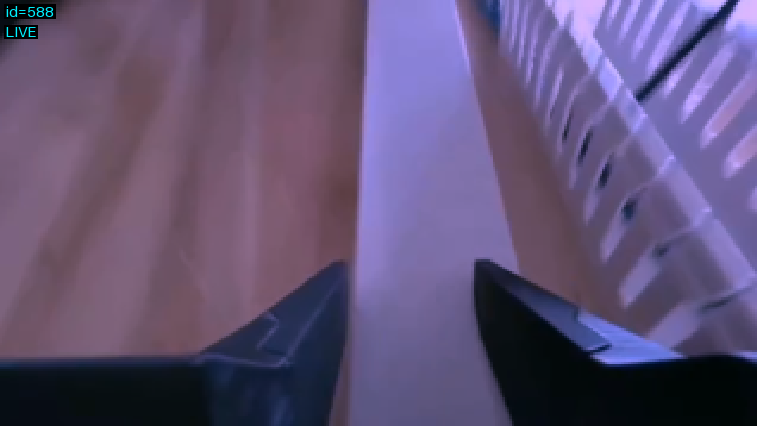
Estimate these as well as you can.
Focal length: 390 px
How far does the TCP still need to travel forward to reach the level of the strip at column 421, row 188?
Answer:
Close to 20 mm.
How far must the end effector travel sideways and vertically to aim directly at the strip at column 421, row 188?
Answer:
3 mm to the right and 21 mm up should do it.
